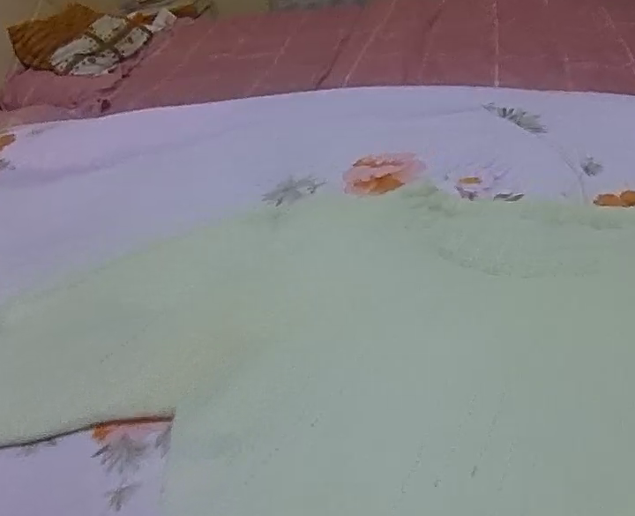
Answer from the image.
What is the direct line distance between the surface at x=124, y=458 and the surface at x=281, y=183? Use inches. 9.4
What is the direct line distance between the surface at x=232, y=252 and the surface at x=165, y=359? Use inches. 3.6
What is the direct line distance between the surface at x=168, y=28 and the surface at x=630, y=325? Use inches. 85.2
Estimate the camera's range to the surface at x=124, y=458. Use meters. 0.305
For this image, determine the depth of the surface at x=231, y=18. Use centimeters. 215.4
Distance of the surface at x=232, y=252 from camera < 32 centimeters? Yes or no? No.
